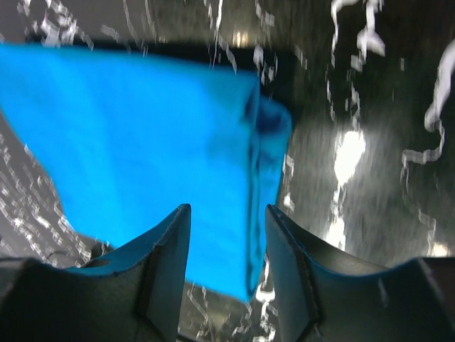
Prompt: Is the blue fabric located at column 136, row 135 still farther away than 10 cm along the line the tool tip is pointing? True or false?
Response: false

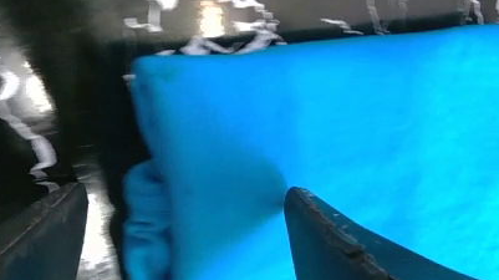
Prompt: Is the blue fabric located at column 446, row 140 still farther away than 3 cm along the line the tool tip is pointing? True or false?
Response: true

